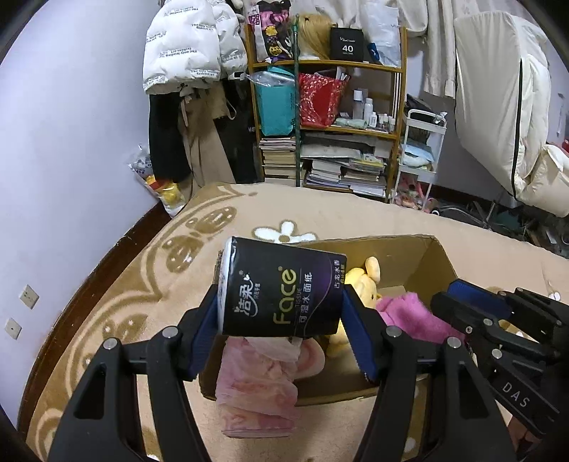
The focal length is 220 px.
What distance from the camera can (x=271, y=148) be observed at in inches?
39.82

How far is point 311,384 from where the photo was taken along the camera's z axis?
0.203 meters

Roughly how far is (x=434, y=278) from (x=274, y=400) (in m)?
0.219

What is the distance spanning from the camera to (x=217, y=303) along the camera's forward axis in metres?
0.098

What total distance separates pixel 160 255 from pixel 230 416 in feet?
1.199

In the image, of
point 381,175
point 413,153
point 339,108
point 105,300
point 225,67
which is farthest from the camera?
point 381,175

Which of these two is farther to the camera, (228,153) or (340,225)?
(228,153)

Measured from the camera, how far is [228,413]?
0.309 ft

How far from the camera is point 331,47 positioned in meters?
0.680

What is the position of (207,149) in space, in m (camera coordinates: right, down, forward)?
(-0.366, -0.406, 0.987)

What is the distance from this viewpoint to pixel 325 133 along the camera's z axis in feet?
3.231

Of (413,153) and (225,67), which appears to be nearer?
(225,67)

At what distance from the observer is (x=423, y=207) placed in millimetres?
967

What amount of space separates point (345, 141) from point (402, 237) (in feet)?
3.035

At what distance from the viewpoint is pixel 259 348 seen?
13.7cm

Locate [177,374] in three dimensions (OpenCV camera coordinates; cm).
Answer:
(-3.4, 4.7, 5.5)

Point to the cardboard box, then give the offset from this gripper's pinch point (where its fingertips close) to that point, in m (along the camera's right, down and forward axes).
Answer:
(437,256), offset (0.179, -0.007, 0.074)

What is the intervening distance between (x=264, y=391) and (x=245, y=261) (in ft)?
0.273
